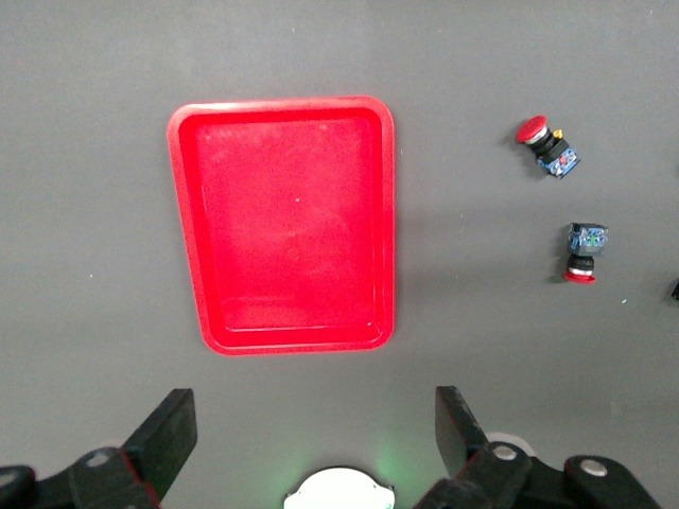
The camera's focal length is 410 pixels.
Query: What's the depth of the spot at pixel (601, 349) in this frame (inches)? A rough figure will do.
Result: 24 inches
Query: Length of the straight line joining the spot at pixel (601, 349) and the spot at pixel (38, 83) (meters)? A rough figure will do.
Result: 0.83 meters
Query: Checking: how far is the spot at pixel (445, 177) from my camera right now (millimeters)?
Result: 526 millimeters
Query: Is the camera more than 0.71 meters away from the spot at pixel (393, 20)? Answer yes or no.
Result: no
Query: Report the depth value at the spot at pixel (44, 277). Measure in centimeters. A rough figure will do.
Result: 56 centimeters
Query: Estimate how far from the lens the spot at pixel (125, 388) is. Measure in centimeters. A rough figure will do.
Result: 62 centimeters
